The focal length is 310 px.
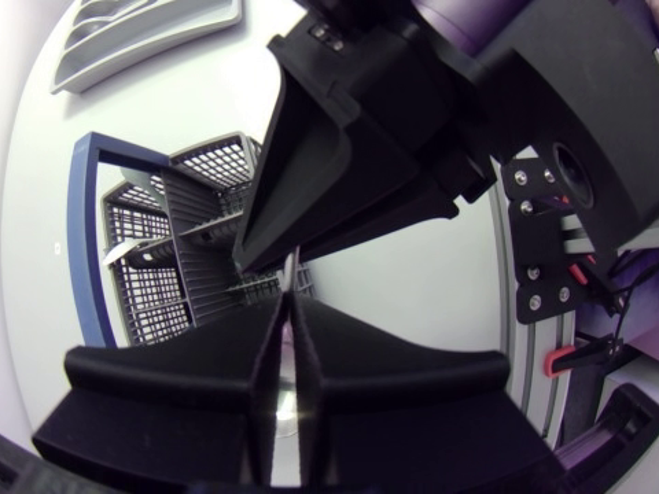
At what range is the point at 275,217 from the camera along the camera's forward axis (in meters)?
0.104

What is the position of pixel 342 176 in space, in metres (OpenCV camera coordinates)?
(0.003, -0.017, 0.072)

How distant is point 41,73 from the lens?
391 millimetres

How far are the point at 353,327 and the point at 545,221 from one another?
238 millimetres

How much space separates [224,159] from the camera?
0.244 meters

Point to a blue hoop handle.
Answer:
(83, 233)

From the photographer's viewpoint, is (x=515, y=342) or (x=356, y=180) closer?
(x=356, y=180)

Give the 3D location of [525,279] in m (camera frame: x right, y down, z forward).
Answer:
(0.190, 0.034, 0.257)

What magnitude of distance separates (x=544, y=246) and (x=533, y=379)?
0.146 m

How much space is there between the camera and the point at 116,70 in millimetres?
347

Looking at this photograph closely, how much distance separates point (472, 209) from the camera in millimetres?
308

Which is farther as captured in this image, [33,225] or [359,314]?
[33,225]

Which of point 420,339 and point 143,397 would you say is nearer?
point 143,397

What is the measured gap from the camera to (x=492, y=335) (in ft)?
0.988

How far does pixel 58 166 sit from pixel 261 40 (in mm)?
402

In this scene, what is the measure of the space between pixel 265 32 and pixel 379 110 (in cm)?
38.6

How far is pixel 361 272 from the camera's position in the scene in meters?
0.317

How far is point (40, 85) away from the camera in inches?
15.32
